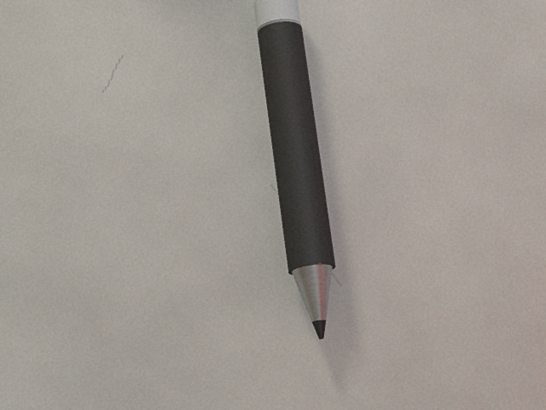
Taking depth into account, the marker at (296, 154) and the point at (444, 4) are 0.084 meters apart.
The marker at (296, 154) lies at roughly 0.411 meters from the camera.
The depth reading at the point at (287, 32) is 0.423 meters.
